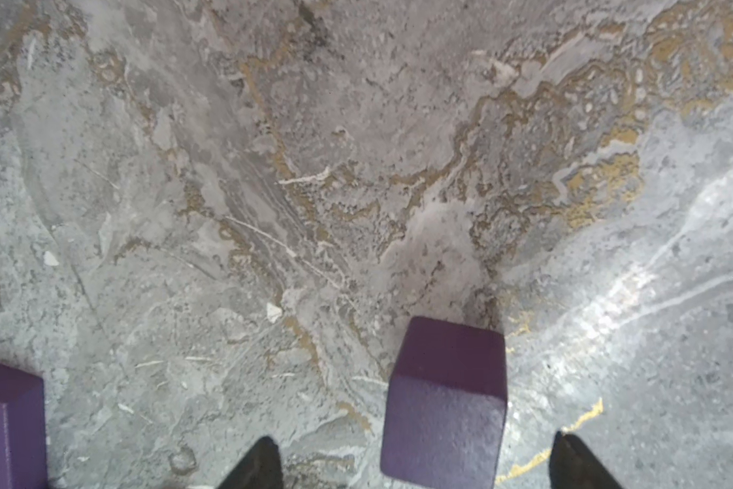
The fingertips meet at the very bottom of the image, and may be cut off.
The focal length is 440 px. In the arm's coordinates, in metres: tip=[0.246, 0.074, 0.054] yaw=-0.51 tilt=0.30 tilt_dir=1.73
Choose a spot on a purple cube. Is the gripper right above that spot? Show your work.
Purple cube: at (443, 403)
Where the gripper would land: (435, 416)
Error right in the image ≈ 0.003 m
Error up in the image ≈ 0.004 m
Image right, in the arm's axes = (cos(yaw), sin(yaw)) = (cos(-0.51), sin(-0.51)) = (0.873, -0.488)
Image up, in the arm's axes = (-sin(yaw), cos(yaw)) = (0.488, 0.873)
Move = error right × image right + error up × image up = 0.003 × (0.873, -0.488) + 0.004 × (0.488, 0.873) = (0.005, 0.002) m
New position = tip + move = (0.246, 0.074) + (0.005, 0.002) = (0.251, 0.076) m
Distance to move = √(0.005² + 0.002²) = 0.005 m
Lined up (within 0.02 m)? 0.005 < 0.02, so yes
